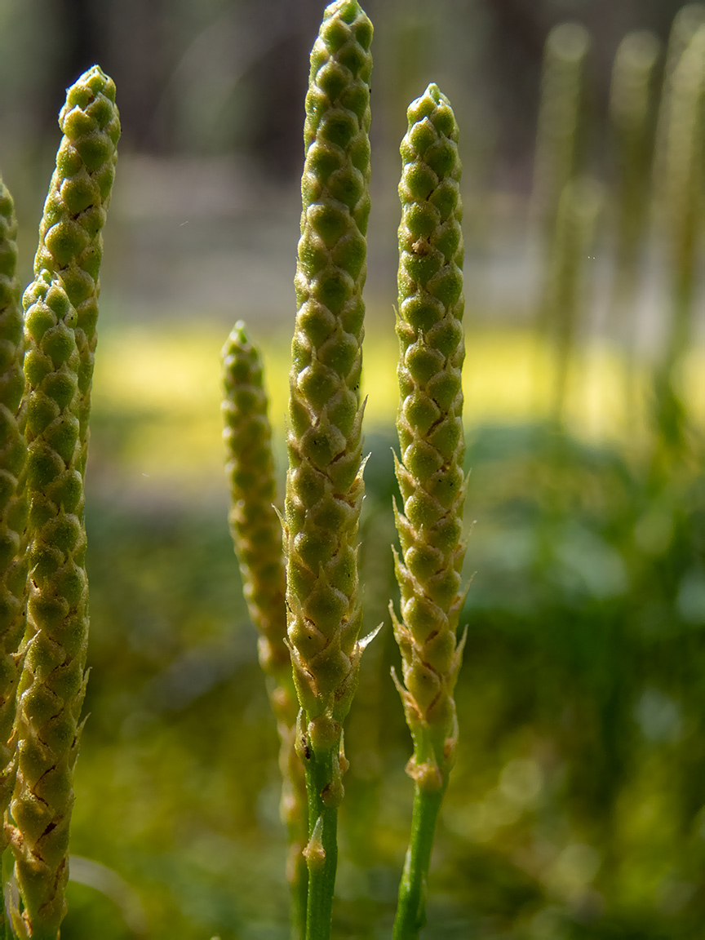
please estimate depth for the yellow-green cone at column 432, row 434 Roughly 7.0 cm
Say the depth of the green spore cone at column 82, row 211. Roughly 7.0 cm
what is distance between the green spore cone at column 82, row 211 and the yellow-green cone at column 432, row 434 Roughly 1.9 cm
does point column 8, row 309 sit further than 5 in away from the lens No
